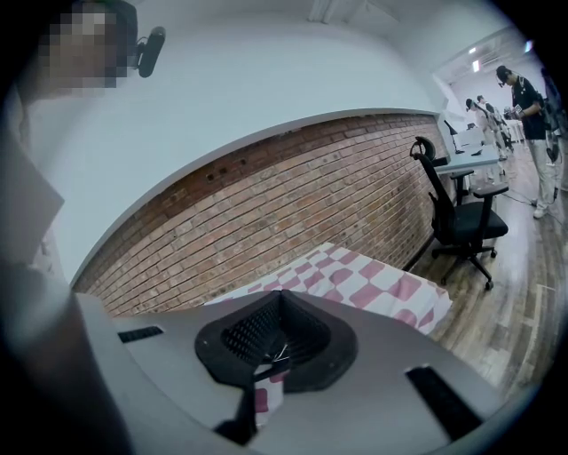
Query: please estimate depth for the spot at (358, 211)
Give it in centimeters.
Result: 81.5
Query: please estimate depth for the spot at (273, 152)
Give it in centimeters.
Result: 69.4
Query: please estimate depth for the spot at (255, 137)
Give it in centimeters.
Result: 57.7
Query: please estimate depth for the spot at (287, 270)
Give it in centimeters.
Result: 67.3
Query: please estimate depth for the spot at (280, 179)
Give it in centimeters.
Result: 71.1
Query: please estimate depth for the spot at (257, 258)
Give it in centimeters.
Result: 71.6
